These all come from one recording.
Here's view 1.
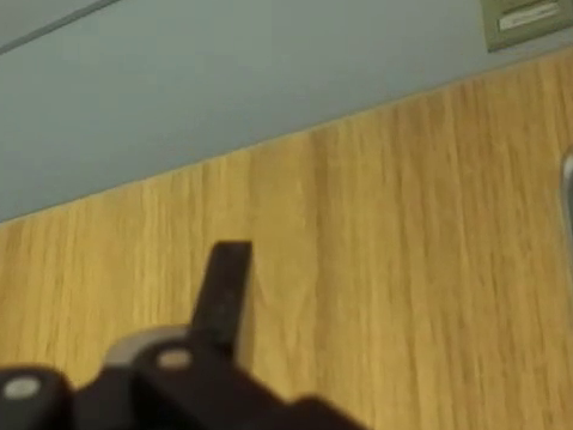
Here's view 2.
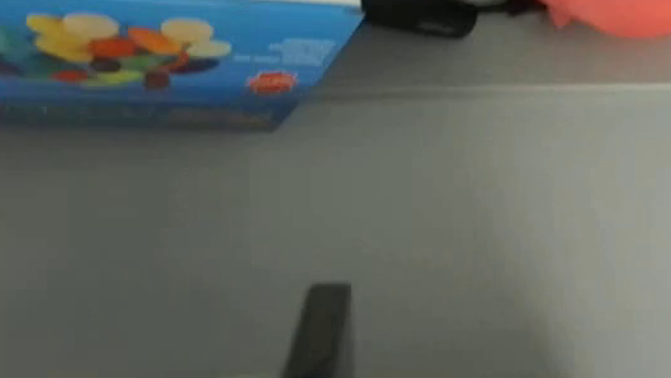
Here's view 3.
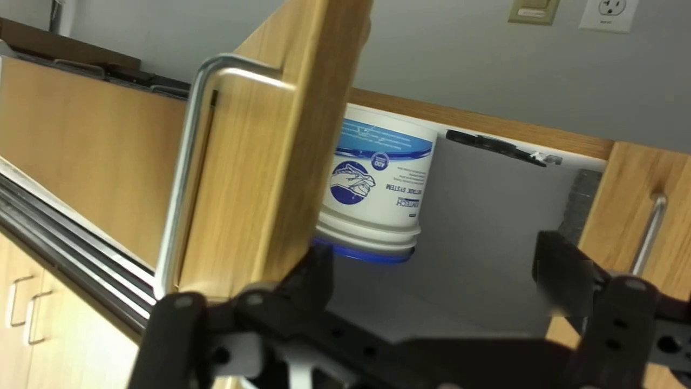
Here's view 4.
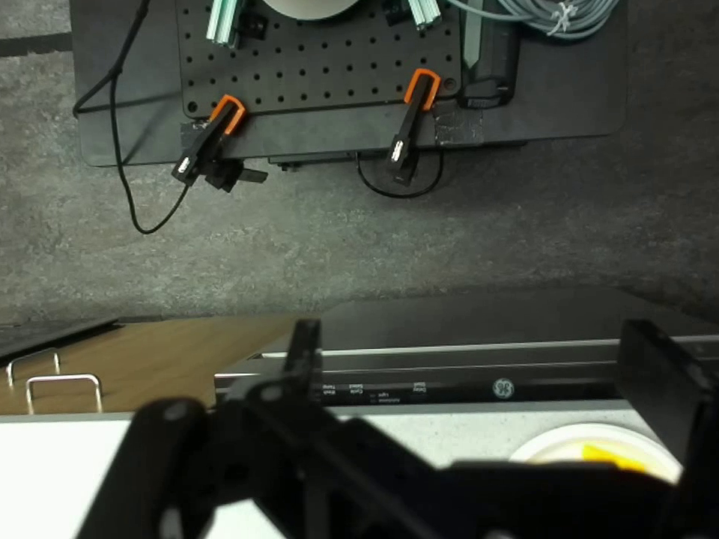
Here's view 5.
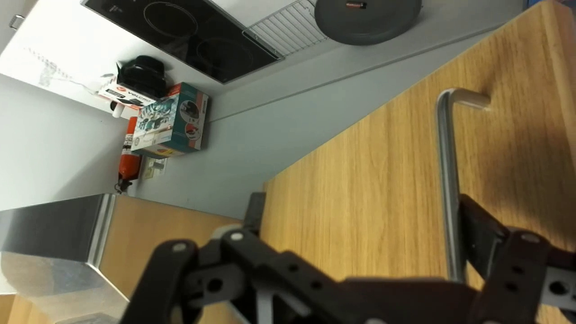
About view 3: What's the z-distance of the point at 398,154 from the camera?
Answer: Approximately 50.7 cm.
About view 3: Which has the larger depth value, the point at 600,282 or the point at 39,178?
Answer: It's the point at 39,178.
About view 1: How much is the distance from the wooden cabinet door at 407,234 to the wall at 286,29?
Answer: roughly 56.7 cm
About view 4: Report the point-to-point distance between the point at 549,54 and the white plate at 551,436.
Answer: About 36.5 cm apart.
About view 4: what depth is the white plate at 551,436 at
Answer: The white plate at 551,436 sits about 50.0 cm away.
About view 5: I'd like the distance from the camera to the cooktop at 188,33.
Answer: I'd estimate 99.2 cm.
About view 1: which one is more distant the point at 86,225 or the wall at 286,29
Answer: I'd go with the wall at 286,29.
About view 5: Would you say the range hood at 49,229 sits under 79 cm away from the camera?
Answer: yes
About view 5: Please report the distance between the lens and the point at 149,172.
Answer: Somewhere near 153.8 cm.
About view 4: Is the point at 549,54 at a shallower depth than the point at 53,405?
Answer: yes
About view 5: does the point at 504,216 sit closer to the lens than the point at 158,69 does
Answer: yes
